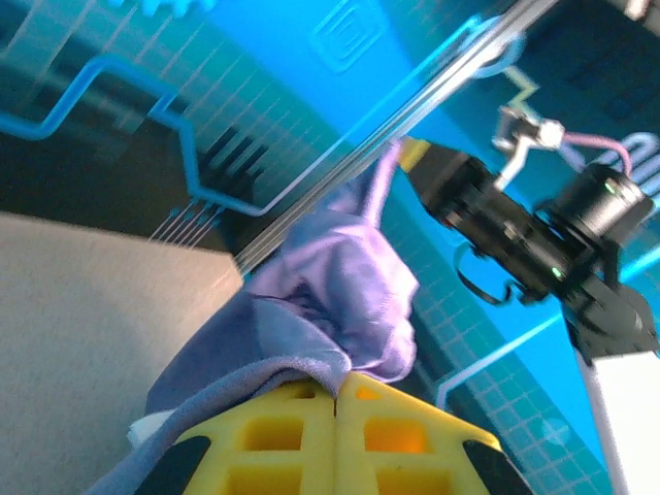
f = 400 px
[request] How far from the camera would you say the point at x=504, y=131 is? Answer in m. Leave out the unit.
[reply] 0.372
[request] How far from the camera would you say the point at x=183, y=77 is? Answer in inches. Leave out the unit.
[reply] 21.9
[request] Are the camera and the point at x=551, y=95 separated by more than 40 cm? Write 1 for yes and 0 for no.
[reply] 1
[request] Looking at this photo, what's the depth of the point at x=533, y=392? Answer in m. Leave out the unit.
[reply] 0.703
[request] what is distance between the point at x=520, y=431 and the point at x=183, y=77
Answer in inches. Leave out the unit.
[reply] 31.3
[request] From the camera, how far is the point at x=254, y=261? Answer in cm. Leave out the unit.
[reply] 101.1
